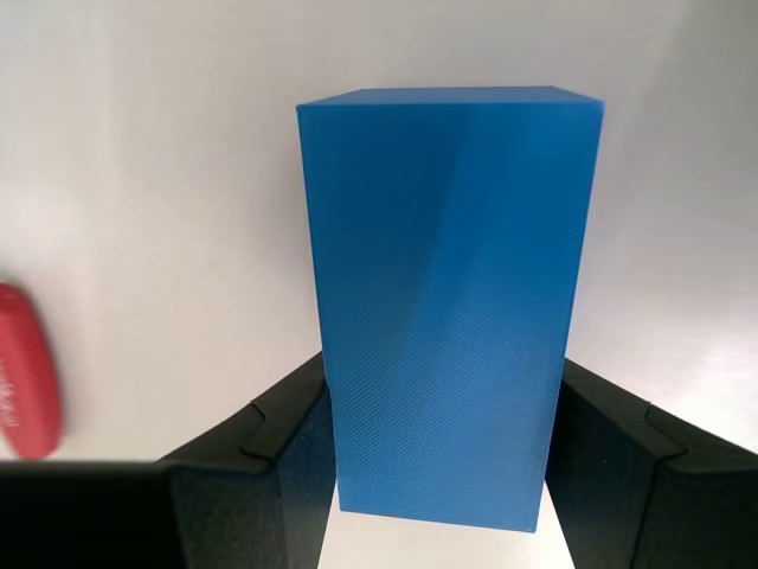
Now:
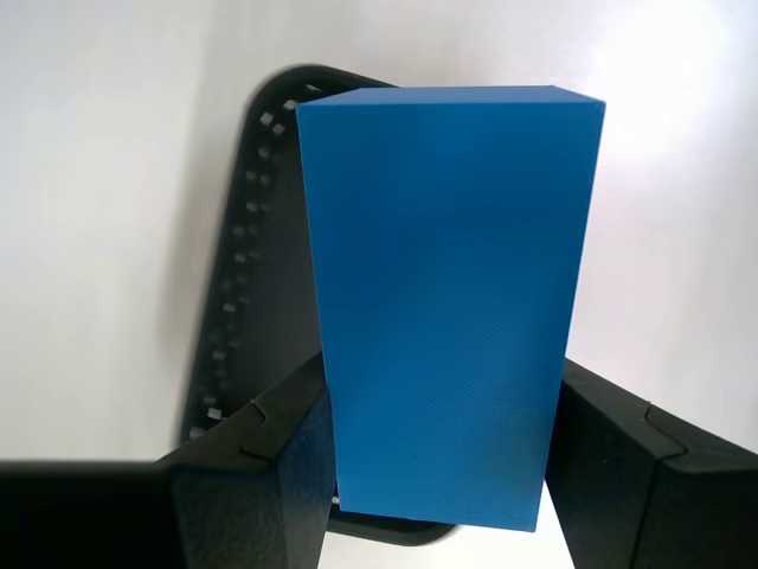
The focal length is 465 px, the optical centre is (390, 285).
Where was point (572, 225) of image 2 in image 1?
on the gripper
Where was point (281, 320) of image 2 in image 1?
out of view
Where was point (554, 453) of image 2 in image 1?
on the gripper
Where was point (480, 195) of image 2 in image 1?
moved
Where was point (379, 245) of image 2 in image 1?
moved
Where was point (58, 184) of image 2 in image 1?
out of view
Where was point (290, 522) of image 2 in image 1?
on the gripper
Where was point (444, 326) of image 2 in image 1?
moved
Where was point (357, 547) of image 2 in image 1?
out of view
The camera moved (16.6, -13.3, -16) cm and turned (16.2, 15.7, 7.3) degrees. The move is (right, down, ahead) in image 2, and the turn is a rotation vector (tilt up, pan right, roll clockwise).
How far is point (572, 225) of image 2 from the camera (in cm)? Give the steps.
In image 1: it moves with the camera, so can't triangulate
Estimated depth ≈ 6.7 cm
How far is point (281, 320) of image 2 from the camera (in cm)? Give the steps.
In image 1: out of view, so can't triangulate
Estimated depth ≈ 25.2 cm
